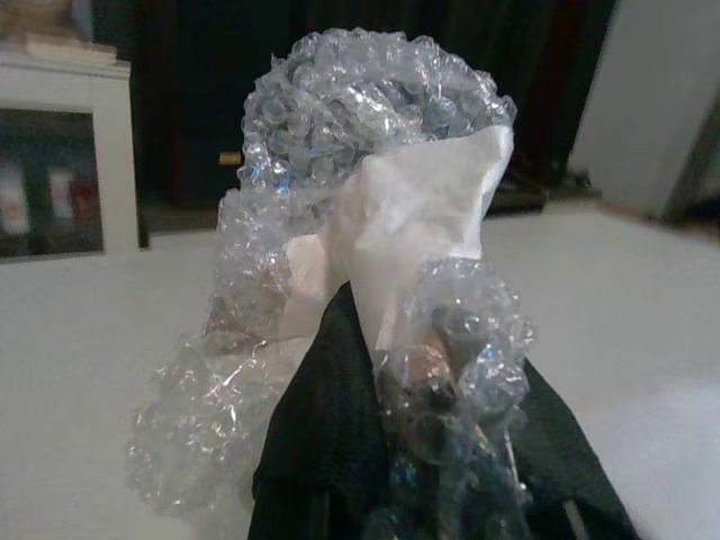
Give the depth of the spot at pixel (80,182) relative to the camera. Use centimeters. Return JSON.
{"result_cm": 82.1}
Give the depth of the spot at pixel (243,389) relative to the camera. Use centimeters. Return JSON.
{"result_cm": 11.7}
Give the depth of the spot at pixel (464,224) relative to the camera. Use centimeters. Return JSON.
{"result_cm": 7.6}
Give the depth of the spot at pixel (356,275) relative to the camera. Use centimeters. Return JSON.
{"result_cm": 8.2}
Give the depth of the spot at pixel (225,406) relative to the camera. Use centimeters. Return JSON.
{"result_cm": 11.7}
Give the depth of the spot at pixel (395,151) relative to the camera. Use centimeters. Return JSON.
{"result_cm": 10.4}
